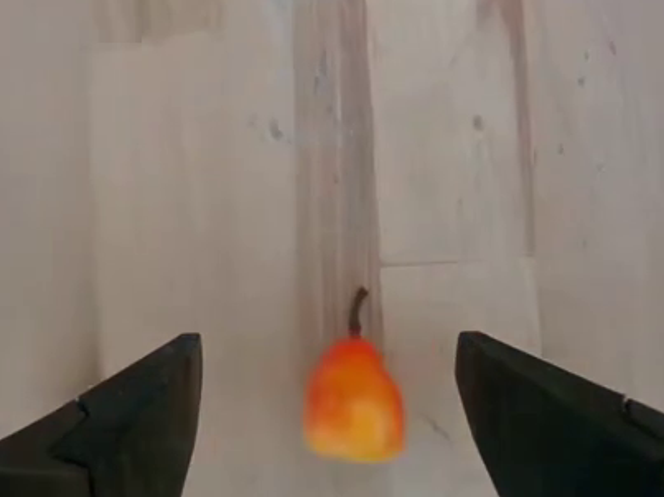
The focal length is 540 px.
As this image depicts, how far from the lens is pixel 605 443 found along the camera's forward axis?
6.7 centimetres

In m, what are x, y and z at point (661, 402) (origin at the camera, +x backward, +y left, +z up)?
(-0.166, -0.097, -0.046)

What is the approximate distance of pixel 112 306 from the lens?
17.0 cm

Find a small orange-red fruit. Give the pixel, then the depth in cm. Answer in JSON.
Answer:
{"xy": [351, 399], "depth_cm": 14.2}

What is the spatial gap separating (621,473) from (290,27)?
0.152 m

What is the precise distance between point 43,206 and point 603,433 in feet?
0.560

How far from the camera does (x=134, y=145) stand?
0.172 metres

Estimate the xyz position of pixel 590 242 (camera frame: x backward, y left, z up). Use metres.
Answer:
(-0.168, -0.077, 0.002)

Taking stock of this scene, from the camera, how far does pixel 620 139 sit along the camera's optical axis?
169 millimetres

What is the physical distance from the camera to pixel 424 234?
169 millimetres

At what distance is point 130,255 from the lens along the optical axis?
170 mm

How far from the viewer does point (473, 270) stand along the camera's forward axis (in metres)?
0.169

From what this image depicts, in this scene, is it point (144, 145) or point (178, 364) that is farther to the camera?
point (144, 145)

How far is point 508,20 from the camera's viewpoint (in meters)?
0.171

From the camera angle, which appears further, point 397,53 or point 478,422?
point 397,53

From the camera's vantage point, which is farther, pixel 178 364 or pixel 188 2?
pixel 188 2

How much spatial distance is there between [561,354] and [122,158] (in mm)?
151

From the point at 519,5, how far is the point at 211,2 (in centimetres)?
9.6
